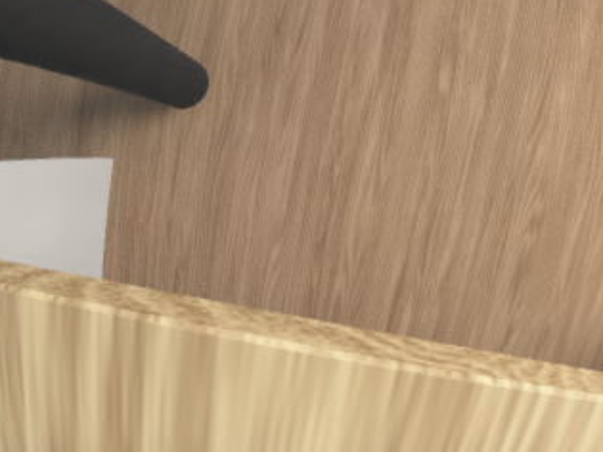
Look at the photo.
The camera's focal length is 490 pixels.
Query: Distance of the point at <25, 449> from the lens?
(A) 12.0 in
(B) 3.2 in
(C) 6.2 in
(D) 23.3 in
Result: C
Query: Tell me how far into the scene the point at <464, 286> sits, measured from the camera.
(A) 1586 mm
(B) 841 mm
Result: B
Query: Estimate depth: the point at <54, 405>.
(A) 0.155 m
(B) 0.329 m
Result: A
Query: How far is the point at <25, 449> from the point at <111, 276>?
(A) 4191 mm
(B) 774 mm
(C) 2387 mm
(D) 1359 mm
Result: B
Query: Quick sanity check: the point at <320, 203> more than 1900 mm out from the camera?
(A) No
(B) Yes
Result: A
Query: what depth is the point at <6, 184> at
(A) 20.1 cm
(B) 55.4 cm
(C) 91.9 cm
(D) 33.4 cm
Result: B
